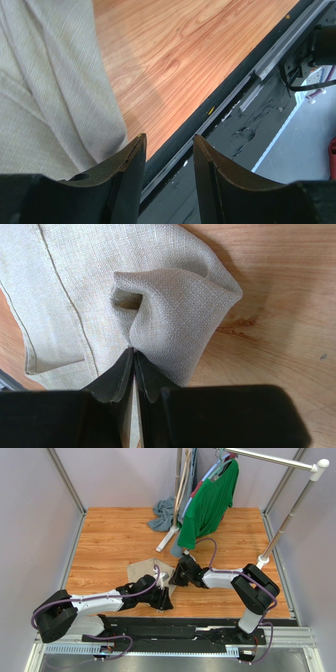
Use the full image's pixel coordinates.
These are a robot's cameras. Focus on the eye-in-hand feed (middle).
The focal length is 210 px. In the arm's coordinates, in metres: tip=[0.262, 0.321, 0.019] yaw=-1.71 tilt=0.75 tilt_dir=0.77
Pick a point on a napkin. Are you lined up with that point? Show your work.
Napkin: pixel (78, 268)
Going straight down, the gripper lands at: (141, 351)
Error right in the image: about -0.055 m
Error up in the image: about 0.055 m
Image right, in the arm's axes = (cos(yaw), sin(yaw)) = (cos(-1.71), sin(-1.71)) = (-0.139, -0.990)
Image up, in the arm's axes = (-sin(yaw), cos(yaw)) = (0.990, -0.139)
Move = error right * image right + error up * image up = -0.055 * (-0.139, -0.990) + 0.055 * (0.990, -0.139) = (0.062, 0.047) m
Goal = tip + move = (0.262, 0.321) + (0.062, 0.047) = (0.324, 0.368) m
Length of the move = sqrt(0.062^2 + 0.047^2) = 0.078 m
Lined up (within 0.02 m)? 0.078 >= 0.02, so no
